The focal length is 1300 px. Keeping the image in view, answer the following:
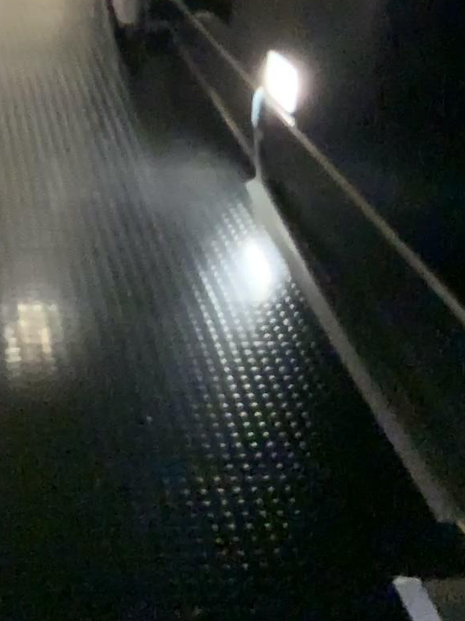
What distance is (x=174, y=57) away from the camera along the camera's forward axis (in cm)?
481

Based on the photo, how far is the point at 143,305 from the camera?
312 cm

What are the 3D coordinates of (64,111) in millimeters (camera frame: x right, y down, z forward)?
(-549, -654, 4231)

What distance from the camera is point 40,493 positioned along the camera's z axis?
2.45 m

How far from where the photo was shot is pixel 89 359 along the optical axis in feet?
9.47

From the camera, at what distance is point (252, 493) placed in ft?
8.33

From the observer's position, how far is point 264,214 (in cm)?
364

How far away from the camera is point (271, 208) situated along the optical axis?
3672 mm

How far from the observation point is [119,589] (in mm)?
2252

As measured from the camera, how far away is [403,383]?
2.87m
